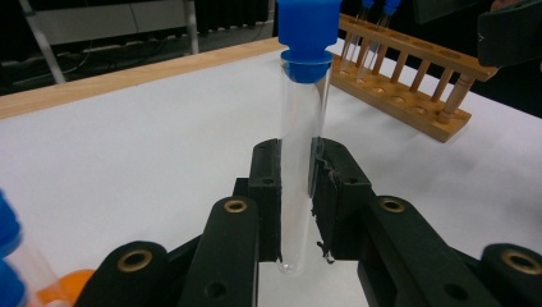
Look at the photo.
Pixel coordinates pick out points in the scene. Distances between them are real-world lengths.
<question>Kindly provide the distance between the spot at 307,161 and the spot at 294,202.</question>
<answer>16mm or so.</answer>
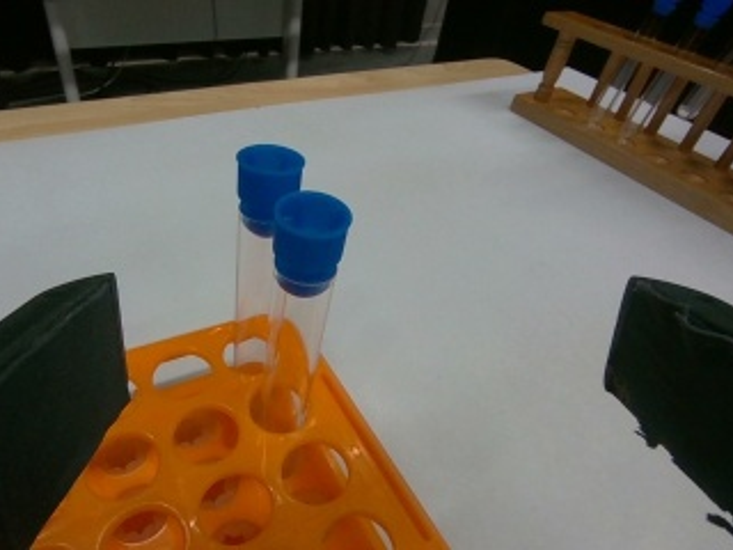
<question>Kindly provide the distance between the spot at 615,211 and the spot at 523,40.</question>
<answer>1042mm or so.</answer>
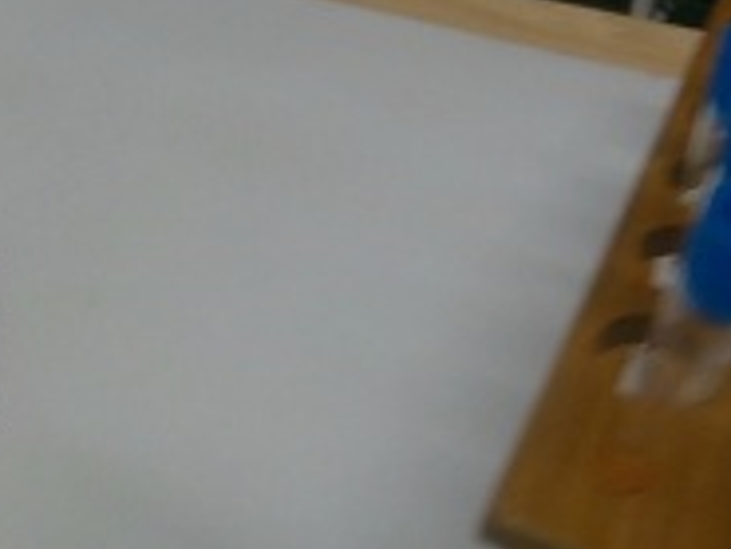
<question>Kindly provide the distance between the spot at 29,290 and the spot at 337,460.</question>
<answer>129mm or so.</answer>
